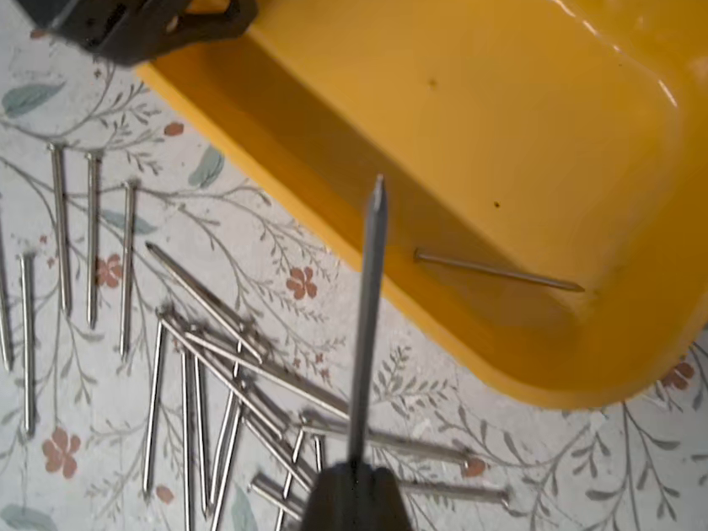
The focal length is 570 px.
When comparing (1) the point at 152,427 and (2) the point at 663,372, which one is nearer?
(2) the point at 663,372

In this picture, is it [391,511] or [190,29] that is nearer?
[391,511]

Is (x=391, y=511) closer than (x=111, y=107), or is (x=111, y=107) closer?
(x=391, y=511)

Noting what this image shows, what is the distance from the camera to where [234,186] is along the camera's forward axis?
0.260 m

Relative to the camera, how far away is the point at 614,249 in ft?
0.820

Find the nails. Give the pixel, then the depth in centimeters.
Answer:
[267, 411], 25.8 centimeters

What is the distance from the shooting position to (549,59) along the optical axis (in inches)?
9.92

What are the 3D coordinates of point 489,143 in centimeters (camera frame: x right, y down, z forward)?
(6.2, -5.3, 25.3)

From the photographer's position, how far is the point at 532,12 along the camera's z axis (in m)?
0.252

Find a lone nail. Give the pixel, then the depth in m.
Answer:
[497,270], 0.250 m

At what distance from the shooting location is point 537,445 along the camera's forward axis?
0.253 metres

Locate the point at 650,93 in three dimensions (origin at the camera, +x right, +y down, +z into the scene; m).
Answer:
(0.136, -0.075, 0.250)

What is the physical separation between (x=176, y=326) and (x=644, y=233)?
0.687 feet

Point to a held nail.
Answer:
(371, 308)

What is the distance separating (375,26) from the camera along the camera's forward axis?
0.839 ft

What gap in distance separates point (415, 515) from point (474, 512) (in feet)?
0.081

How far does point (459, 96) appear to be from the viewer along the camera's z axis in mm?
254

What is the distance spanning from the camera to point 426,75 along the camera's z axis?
255 millimetres

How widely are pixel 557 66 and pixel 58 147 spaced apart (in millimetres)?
236

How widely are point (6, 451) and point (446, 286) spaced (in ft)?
0.661
